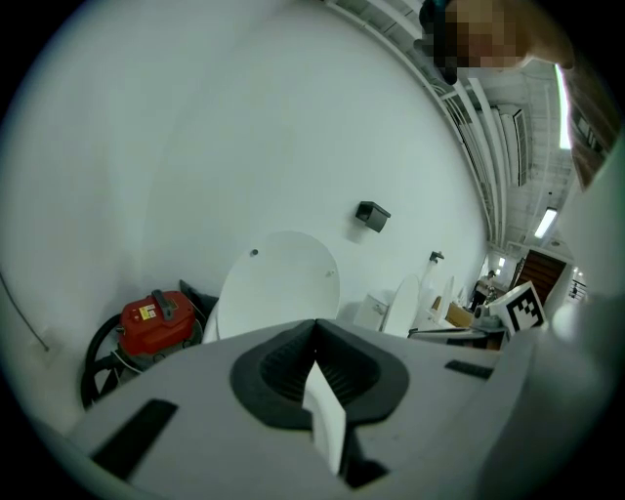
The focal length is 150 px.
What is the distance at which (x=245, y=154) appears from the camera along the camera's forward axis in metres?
0.55

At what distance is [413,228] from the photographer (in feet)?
3.47

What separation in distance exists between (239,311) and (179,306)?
0.911ft

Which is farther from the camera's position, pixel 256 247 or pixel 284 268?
pixel 284 268

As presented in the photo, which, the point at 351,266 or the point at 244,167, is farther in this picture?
the point at 351,266

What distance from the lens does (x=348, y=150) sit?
2.318ft

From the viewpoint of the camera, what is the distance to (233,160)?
544 mm

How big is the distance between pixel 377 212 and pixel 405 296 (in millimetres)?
525

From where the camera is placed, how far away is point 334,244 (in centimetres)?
82.7

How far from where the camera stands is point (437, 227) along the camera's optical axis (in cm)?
121.1

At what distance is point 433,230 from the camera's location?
1.19 m

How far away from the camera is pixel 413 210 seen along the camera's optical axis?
1.01 meters

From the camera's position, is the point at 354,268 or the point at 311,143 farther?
the point at 354,268

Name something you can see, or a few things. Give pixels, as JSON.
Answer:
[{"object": "yellow label", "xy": [147, 313]}, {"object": "red vacuum cleaner", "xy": [164, 335]}]

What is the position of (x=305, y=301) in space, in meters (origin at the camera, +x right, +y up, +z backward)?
(-0.019, -0.168, -0.453)

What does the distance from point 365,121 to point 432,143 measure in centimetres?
82.0

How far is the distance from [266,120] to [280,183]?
31.2cm

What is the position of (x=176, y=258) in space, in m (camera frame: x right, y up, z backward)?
(-0.635, -0.045, -0.551)
